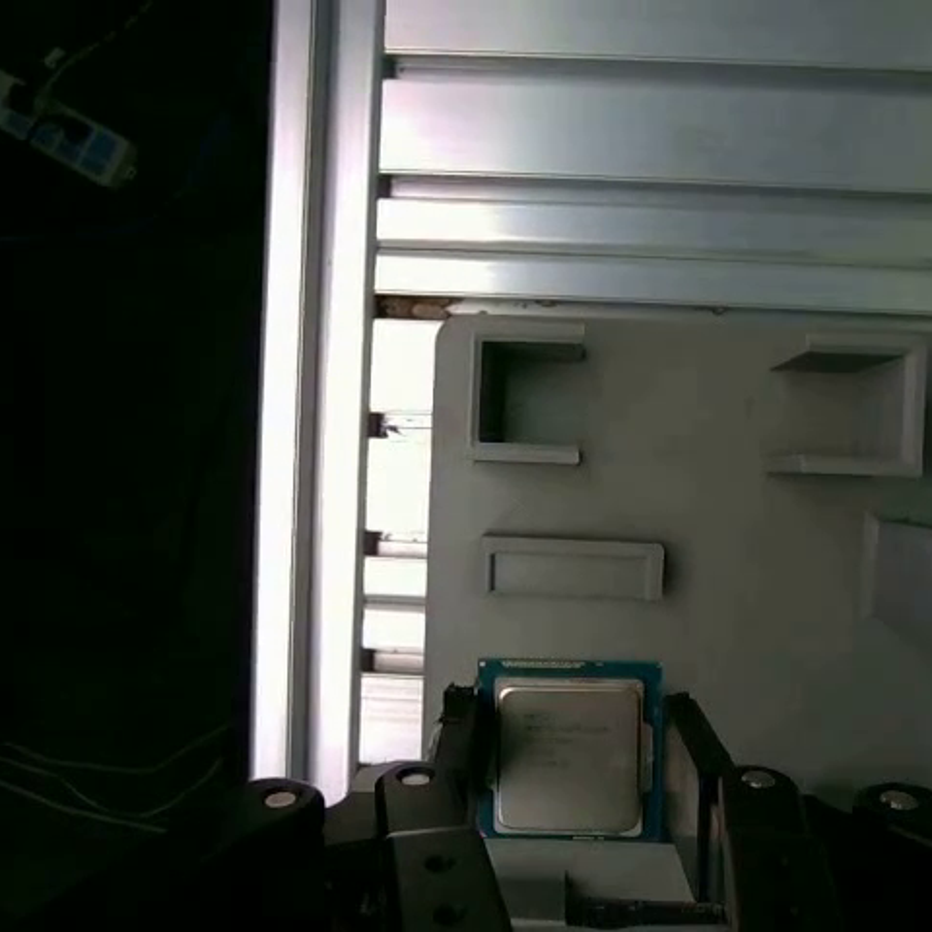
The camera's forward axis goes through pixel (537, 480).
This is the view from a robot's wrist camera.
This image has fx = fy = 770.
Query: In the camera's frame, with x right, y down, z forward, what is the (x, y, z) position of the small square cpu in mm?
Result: (8, 49, 154)
